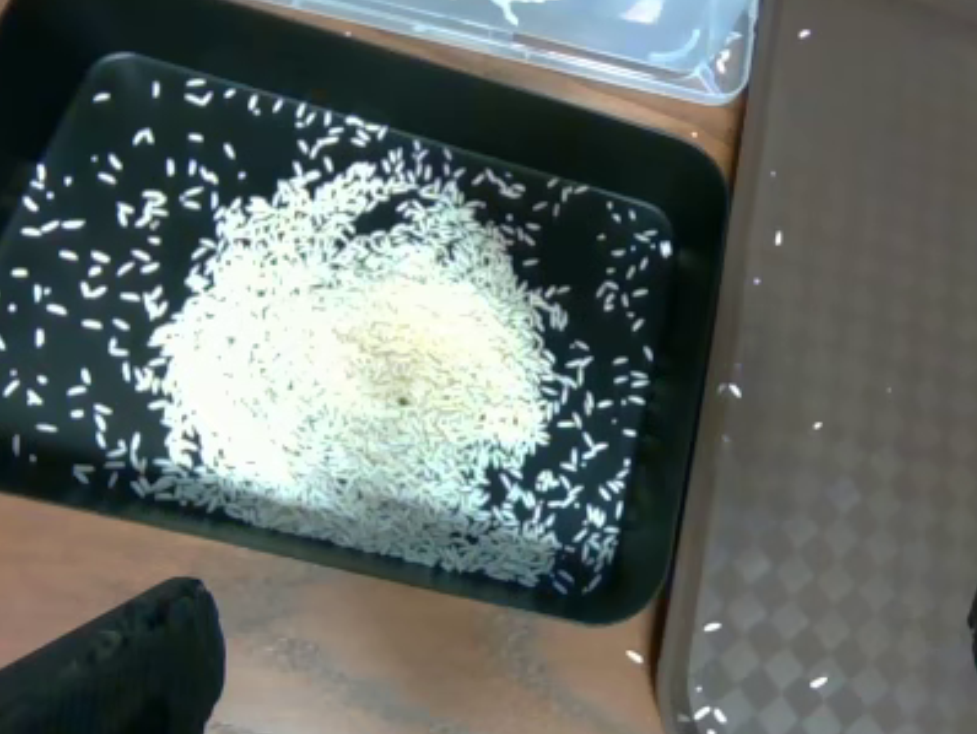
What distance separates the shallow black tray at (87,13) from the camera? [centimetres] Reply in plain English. The depth of the shallow black tray at (87,13) is 30.0 cm.
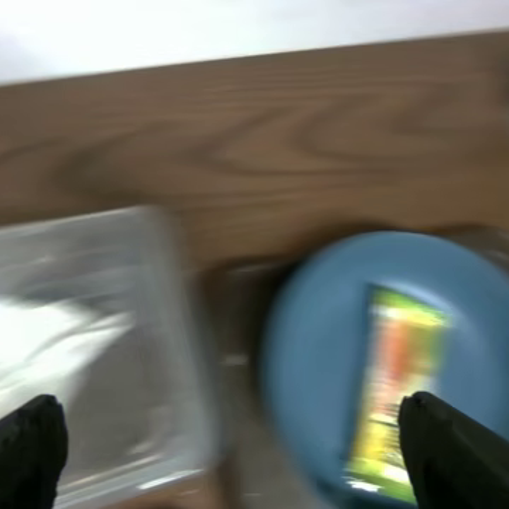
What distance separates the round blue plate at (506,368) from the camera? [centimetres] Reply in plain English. The depth of the round blue plate at (506,368) is 31.5 cm.
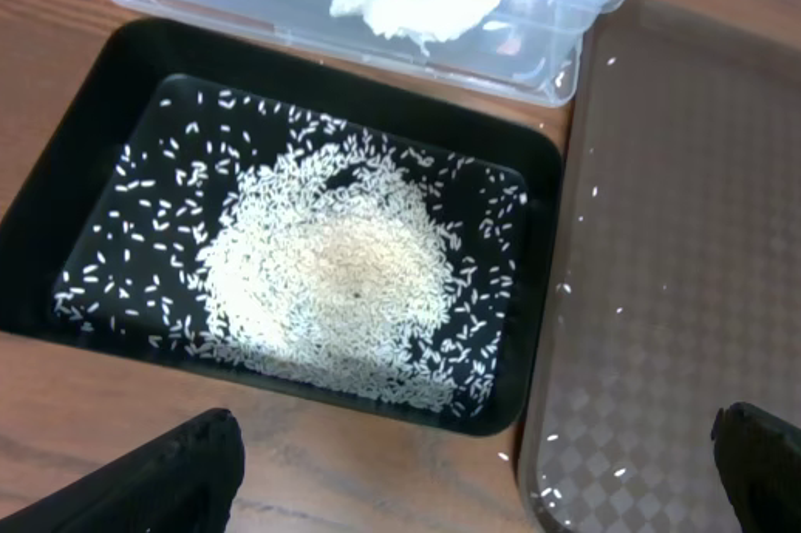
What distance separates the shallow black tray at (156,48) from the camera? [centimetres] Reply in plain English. The depth of the shallow black tray at (156,48) is 29.9 cm.
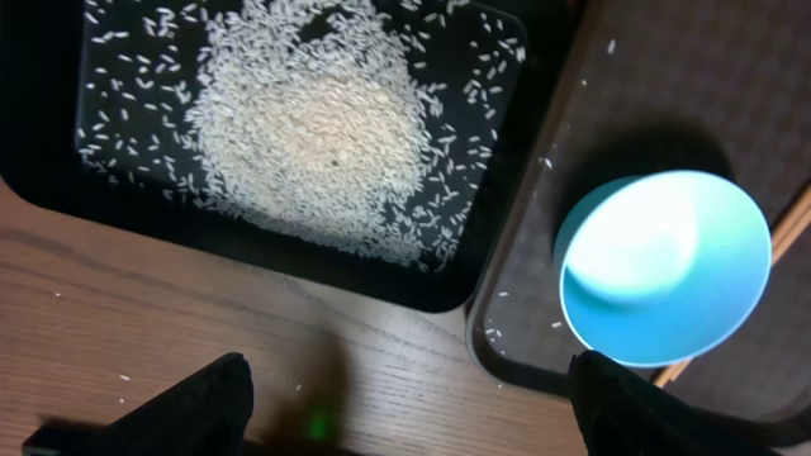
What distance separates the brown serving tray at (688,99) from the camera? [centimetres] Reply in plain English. The depth of the brown serving tray at (688,99) is 25.0 cm.
